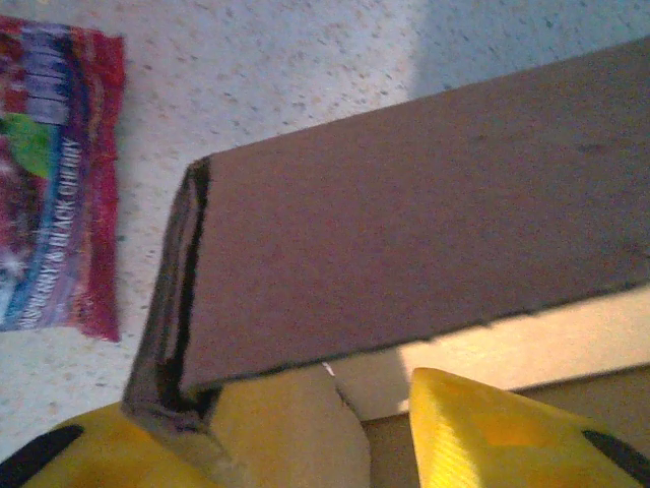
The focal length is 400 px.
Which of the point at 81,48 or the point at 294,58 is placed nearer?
the point at 81,48

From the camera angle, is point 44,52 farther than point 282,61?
No

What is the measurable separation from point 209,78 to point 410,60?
0.104 metres

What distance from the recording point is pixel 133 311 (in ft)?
0.597

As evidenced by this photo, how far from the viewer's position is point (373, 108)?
204mm

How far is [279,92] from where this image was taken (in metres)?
0.192

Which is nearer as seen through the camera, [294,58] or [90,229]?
[90,229]

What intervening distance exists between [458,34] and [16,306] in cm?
24.3

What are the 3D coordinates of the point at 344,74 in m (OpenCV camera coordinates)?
(0.010, -0.085, 0.199)

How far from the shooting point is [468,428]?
0.064 meters

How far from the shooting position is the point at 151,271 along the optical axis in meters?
0.183

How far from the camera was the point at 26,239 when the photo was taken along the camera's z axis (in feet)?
0.456

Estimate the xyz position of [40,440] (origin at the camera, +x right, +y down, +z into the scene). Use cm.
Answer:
(-4.4, 3.1, 6.1)

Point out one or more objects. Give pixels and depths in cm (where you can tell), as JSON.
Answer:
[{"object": "glossy purple snack packet", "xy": [57, 183], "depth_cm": 14.0}, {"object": "paper box", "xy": [427, 225]}]

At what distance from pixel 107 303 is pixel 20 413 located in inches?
2.61

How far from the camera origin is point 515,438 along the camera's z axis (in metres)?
0.068

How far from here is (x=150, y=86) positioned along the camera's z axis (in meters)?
0.177

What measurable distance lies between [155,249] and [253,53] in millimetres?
104
